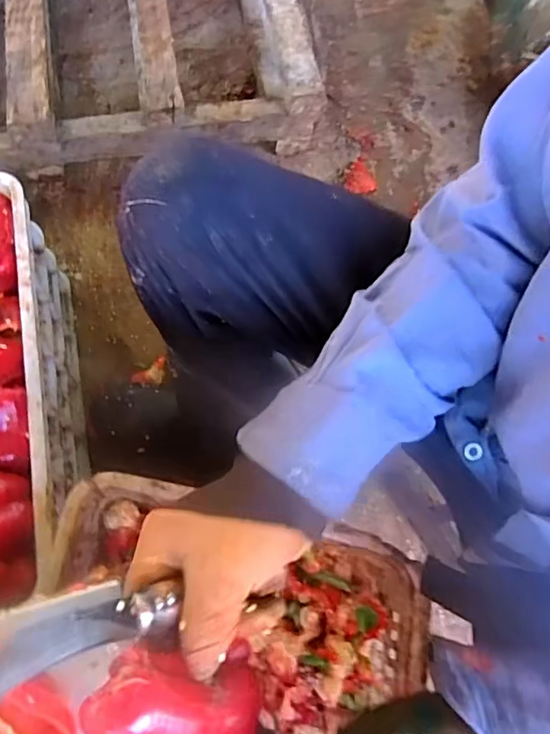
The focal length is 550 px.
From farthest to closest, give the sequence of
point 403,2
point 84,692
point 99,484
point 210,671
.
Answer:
point 403,2
point 99,484
point 84,692
point 210,671

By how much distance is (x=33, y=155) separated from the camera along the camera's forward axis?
2.836ft

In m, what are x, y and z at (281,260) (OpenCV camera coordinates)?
(0.001, -0.083, 0.425)

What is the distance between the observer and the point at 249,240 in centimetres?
41.9

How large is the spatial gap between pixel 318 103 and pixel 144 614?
0.827 m

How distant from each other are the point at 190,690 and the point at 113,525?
322 mm

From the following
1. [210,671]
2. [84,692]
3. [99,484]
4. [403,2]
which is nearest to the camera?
[210,671]

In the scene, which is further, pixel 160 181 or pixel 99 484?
pixel 99 484

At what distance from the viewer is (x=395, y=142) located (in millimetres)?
1049

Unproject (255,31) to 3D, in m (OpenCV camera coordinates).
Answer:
(-0.044, -0.663, 1.040)

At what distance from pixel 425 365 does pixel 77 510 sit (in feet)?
1.164

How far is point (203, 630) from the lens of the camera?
322 mm

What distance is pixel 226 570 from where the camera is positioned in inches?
12.67

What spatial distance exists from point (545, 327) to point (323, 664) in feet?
1.385

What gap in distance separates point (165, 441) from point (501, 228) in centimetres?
54.1

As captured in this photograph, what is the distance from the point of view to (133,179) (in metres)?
0.414

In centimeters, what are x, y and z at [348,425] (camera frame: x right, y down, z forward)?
(4.0, 3.3, 35.9)

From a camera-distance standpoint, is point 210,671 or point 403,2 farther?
point 403,2

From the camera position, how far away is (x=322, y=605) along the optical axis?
0.607m

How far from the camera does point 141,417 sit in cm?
78.4

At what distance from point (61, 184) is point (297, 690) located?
84.6cm

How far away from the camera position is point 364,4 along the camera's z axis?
3.823ft

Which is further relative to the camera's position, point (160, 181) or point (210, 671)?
point (160, 181)
